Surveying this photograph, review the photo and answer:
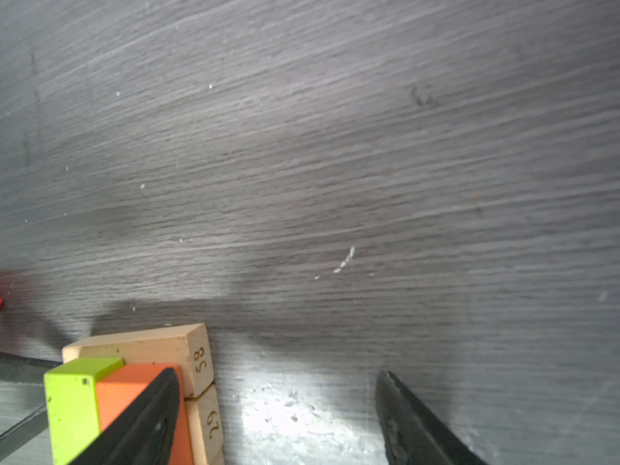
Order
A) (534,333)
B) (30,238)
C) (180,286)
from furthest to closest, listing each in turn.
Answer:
(30,238), (180,286), (534,333)

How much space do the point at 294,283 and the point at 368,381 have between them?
44 millimetres

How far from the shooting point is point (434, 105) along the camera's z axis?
9.6 centimetres

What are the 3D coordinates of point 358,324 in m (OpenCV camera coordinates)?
(0.018, 0.033, 0.103)

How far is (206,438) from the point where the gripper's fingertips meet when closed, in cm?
4.5

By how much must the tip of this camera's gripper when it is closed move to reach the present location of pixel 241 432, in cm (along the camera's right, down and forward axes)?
(-1.9, 3.4, 2.1)

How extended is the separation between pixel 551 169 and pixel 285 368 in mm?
113

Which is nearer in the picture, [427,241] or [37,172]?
[427,241]

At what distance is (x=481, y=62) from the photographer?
93mm

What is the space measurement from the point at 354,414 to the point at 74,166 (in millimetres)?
180

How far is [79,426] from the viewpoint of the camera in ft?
0.315

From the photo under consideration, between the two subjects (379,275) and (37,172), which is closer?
(379,275)

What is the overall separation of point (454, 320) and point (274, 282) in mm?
67

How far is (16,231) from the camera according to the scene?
0.141 meters

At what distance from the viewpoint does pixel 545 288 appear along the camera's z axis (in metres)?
0.092

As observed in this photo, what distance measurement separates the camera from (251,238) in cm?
11.1

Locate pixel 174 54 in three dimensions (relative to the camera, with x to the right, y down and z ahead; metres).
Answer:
(-0.064, -0.078, 0.116)

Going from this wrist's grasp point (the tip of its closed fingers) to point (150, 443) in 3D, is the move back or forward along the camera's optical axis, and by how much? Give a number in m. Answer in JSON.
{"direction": "back", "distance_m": 0.035}

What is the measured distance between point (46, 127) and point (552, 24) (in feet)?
0.753

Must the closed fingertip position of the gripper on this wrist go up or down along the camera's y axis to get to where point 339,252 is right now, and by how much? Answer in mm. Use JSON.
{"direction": "up", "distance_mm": 43}

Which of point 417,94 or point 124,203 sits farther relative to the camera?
point 124,203

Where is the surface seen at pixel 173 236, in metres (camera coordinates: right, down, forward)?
(-0.066, 0.002, 0.118)

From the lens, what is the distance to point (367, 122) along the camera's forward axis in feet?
0.329

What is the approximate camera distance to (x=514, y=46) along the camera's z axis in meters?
0.092

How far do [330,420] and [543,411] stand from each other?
0.229ft

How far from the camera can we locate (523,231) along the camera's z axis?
9.2 cm

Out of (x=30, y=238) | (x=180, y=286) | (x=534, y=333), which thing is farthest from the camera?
(x=30, y=238)
